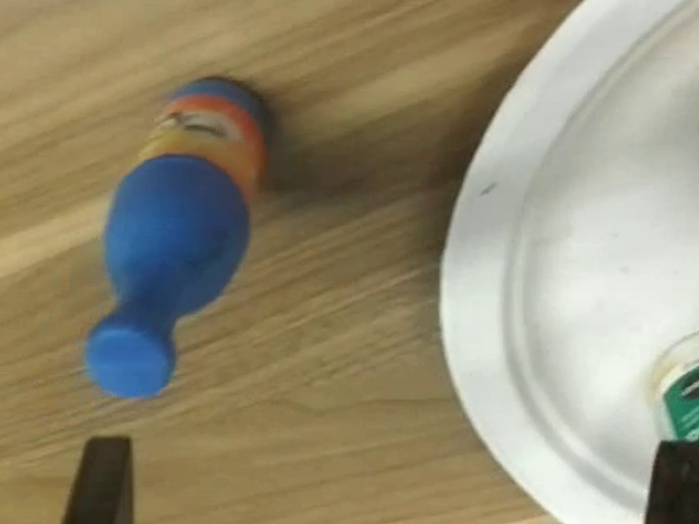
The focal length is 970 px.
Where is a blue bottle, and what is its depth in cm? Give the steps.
Position in the image: (174, 236)
Edge pixels: (107, 220), (241, 258)
Apparent size = √((241 - 107)² + (258 - 220)²) = 139 px
Actual size ≈ 3.1 cm
Depth = focal length · actual size / apparent size = 970 · 3.1 / 139 = 21.6 cm
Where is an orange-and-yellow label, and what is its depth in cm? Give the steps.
Position in the image: (203, 127)
Edge pixels: (157, 122), (265, 158)
Apparent size = √((265 - 157)² + (158 - 122)²) = 114 px
Actual size ≈ 2.8 cm
Depth = focal length · actual size / apparent size = 970 · 2.8 / 114 = 23.8 cm
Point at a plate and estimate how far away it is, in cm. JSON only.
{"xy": [644, 180], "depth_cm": 25.3}
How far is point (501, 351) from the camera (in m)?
0.270
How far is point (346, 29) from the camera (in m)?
0.247
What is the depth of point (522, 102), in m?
0.227
